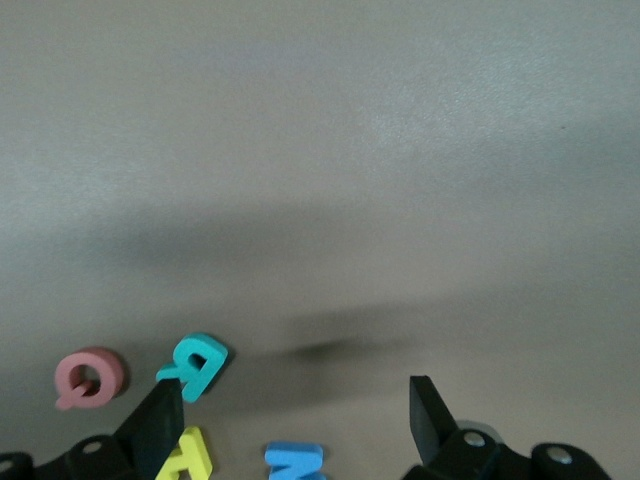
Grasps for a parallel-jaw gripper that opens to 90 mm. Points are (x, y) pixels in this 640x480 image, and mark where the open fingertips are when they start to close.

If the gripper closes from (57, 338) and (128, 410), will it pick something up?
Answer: Yes

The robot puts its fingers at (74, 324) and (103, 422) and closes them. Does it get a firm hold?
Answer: Yes

